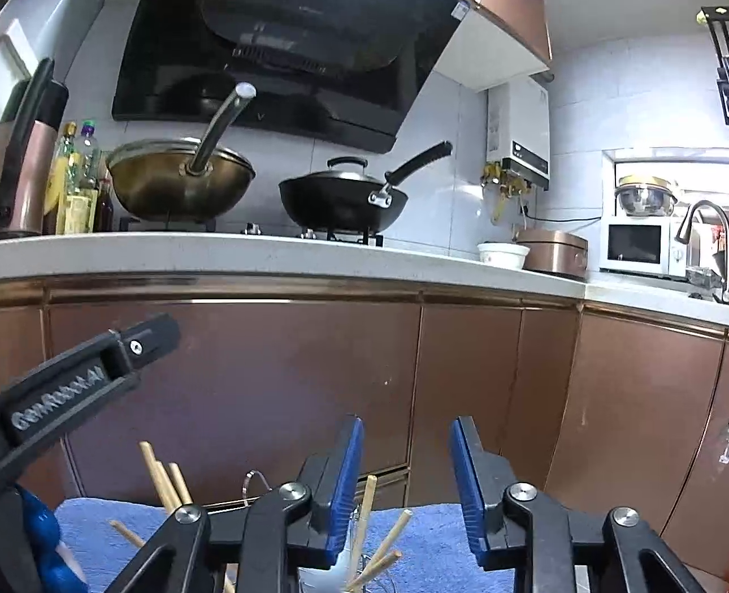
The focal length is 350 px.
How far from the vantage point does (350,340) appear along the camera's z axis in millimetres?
510

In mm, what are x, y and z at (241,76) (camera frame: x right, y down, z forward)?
(-345, -596, 761)

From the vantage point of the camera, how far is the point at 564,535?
55 millimetres

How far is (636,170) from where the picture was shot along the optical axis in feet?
3.80

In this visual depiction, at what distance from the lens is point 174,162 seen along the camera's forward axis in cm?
50.7

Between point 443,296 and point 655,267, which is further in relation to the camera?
point 655,267

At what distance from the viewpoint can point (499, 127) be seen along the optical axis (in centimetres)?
130.4

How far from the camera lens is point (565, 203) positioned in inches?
56.38

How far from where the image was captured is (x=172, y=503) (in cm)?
16.9

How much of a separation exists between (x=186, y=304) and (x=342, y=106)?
811 mm

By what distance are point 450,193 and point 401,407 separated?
99.9 cm

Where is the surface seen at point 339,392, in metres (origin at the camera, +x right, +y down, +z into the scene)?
(-0.039, 0.142, 0.508)

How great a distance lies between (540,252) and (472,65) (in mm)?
817

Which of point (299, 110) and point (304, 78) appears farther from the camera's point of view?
point (299, 110)

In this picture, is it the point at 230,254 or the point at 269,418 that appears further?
the point at 269,418

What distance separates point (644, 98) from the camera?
1.02m

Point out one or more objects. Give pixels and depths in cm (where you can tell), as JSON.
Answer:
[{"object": "brass wok", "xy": [181, 180], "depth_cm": 53.3}, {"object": "pale blue spoon", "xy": [331, 579]}, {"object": "microwave", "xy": [639, 248], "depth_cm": 109.0}, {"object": "white counter", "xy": [229, 250], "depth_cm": 40.7}, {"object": "black pan", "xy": [342, 194], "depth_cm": 72.9}, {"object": "sink tap", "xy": [727, 250]}]

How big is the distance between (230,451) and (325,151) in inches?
36.40
